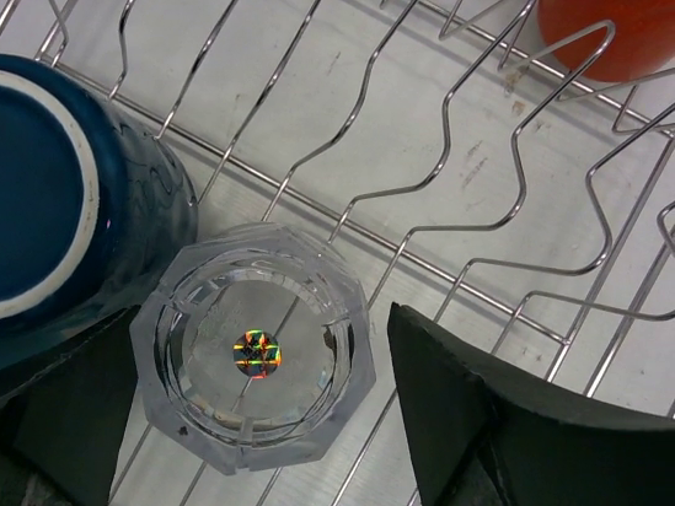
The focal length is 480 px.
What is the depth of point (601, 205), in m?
0.243
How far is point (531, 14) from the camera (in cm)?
24.0
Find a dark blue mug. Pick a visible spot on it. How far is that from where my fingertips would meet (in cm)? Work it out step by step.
Where the fingertips would meet: pixel (262, 343), depth ≈ 14.8 cm
Dark blue mug: pixel (42, 210), depth ≈ 13.2 cm
Ahead = object depth − fingertip depth = 13.2 − 14.8 = -1.6 cm
Right of the fingertips ≈ -6.0 cm
Down from the fingertips ≈ -3.9 cm
Distance = √(ahead² + right² + down²) = √((-1.6)² + (-6.0)² + (-3.9)²) = 7.3 cm
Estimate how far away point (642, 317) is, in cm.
24.0
